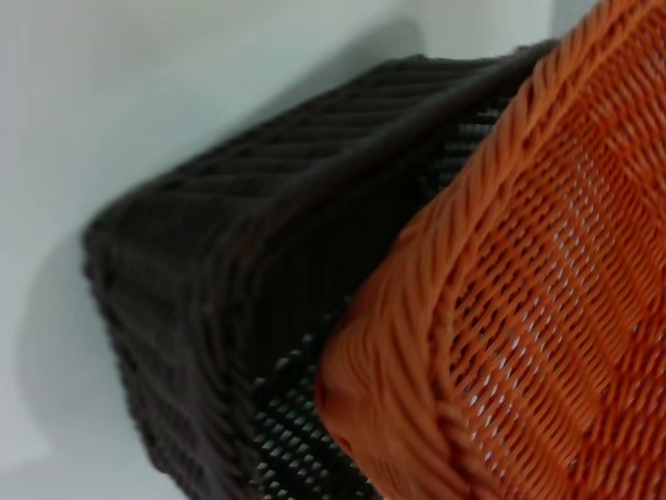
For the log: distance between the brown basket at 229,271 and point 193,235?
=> 2.4 centimetres.
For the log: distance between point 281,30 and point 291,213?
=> 13.5 centimetres.
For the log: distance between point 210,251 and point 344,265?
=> 19.7 centimetres.
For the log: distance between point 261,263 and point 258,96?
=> 13.3 centimetres.
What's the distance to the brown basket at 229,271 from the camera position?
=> 17.4 centimetres.
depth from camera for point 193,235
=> 19.1 centimetres.
